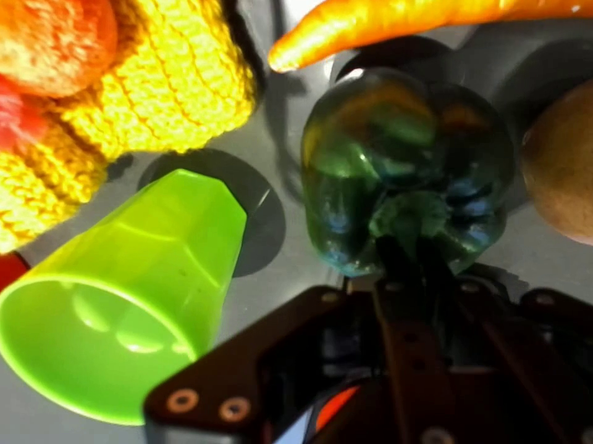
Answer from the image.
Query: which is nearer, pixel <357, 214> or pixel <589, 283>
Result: Looks like pixel <357, 214>.
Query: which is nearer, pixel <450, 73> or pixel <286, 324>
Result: Looks like pixel <286, 324>.
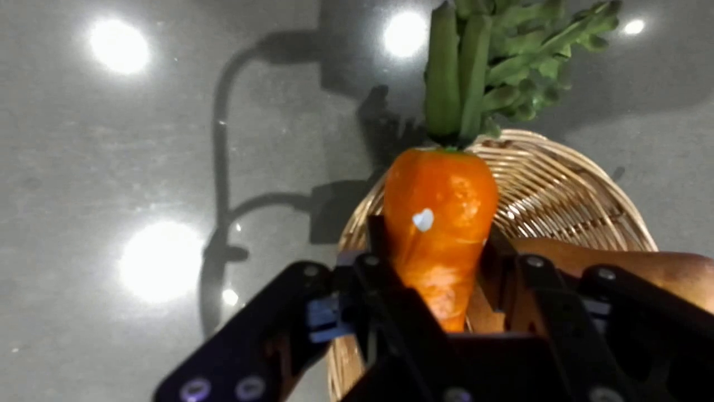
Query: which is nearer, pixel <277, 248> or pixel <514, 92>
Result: Looks like pixel <514, 92>.
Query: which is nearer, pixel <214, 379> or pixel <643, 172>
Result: Looks like pixel <214, 379>.
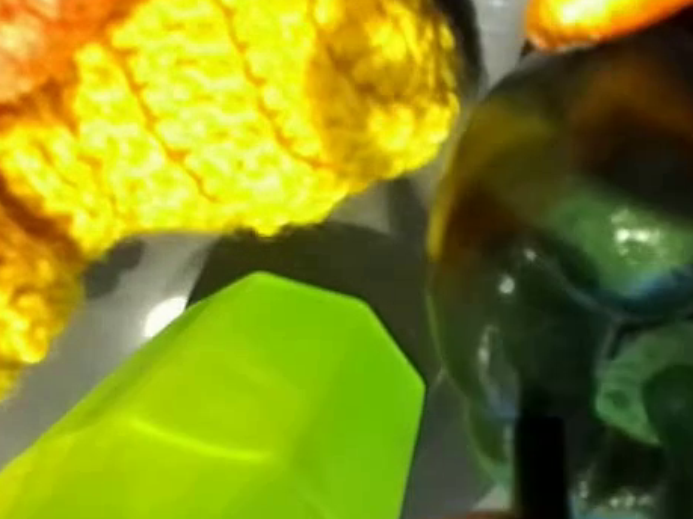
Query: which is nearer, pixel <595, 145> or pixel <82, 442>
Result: Looks like pixel <595, 145>.
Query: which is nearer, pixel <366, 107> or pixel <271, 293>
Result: Looks like pixel <366, 107>.
